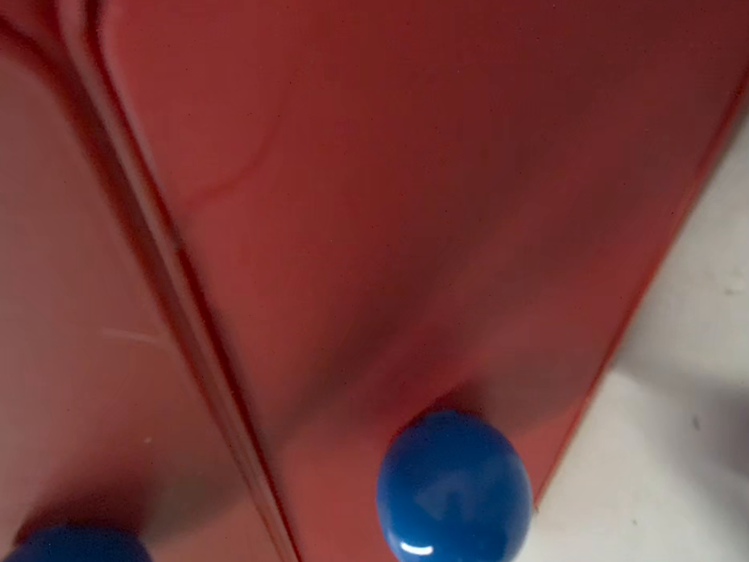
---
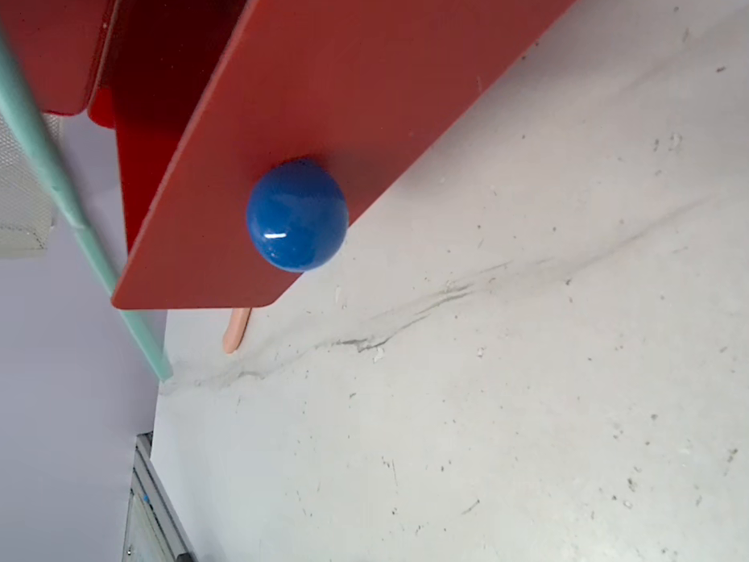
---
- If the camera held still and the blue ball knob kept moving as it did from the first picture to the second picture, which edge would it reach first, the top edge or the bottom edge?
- the top edge
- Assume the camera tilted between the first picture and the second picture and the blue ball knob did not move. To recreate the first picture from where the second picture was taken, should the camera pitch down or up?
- up
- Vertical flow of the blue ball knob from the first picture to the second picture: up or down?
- up
